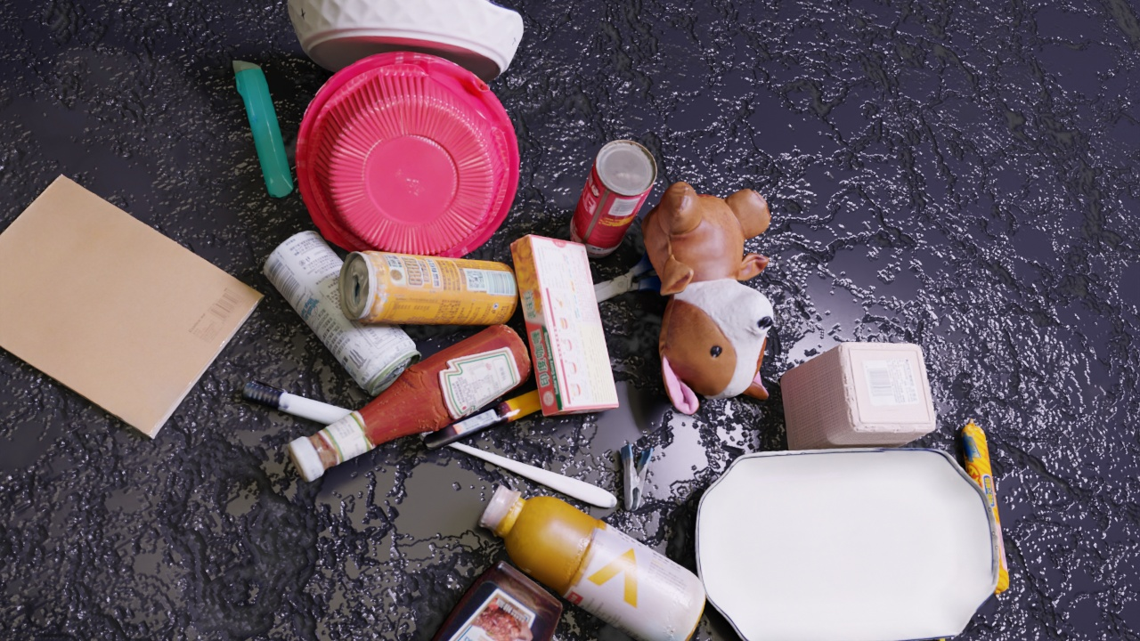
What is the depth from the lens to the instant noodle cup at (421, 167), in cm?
69.2
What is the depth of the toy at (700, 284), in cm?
72.9
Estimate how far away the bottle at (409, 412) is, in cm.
67.1
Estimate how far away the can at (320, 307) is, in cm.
69.9
